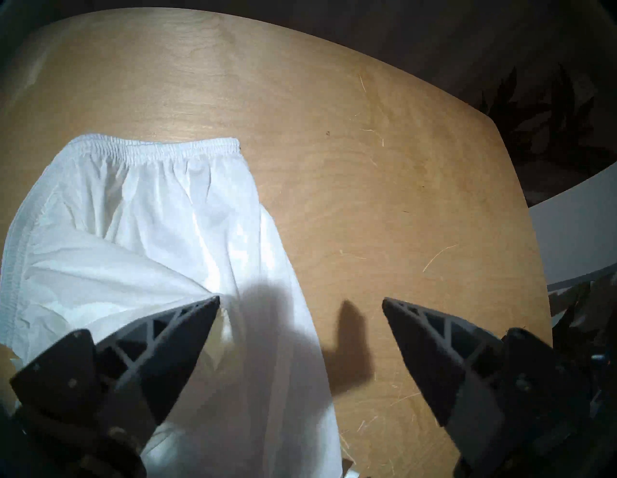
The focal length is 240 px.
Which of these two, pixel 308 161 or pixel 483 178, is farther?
pixel 483 178

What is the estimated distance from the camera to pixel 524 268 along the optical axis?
308 millimetres

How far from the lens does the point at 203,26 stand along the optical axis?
236 millimetres

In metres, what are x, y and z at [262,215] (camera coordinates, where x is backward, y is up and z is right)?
(-0.180, 0.017, -0.032)

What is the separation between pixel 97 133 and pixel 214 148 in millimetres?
102

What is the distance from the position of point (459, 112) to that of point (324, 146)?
0.32 m

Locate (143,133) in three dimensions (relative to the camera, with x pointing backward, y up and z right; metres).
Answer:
(-0.175, 0.087, -0.134)

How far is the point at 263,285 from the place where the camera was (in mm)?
164

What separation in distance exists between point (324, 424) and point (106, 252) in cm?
18.8

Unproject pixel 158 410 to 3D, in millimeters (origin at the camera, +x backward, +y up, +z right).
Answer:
(-61, -53, -45)

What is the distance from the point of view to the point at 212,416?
130 mm

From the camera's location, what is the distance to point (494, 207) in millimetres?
317

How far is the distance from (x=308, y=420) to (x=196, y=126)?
247mm

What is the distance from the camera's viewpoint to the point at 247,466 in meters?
0.12

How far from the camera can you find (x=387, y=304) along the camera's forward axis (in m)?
0.11

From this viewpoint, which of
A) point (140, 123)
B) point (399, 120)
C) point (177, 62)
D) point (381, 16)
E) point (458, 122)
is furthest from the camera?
point (381, 16)

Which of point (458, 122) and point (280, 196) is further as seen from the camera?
point (458, 122)

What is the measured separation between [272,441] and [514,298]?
34.3 cm

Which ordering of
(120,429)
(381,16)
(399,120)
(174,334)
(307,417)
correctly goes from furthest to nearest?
(381,16), (399,120), (307,417), (174,334), (120,429)

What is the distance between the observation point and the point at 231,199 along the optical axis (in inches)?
6.77

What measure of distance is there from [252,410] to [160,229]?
13.4 cm

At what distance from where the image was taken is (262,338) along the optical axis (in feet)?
0.51

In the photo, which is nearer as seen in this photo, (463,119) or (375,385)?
(375,385)
